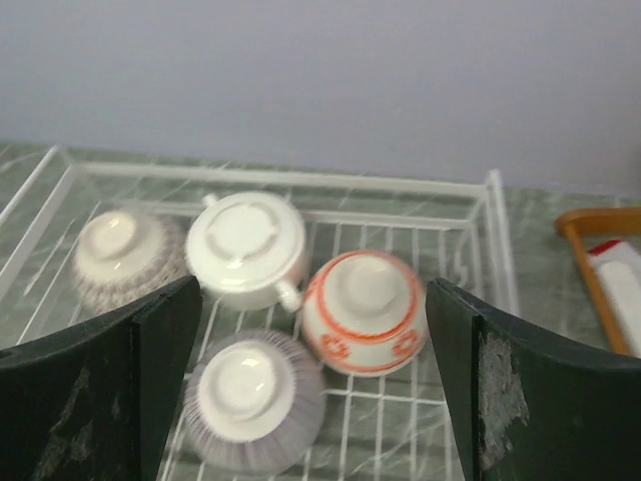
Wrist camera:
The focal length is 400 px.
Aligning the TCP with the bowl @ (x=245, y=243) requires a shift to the left.
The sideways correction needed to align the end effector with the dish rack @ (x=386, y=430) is 5.4 cm right.
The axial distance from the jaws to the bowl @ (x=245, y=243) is 13.0 cm.
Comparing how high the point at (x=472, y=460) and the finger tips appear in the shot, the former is lower.
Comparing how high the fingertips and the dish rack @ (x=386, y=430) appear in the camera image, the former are higher.
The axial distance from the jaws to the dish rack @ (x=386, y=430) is 0.7 cm.
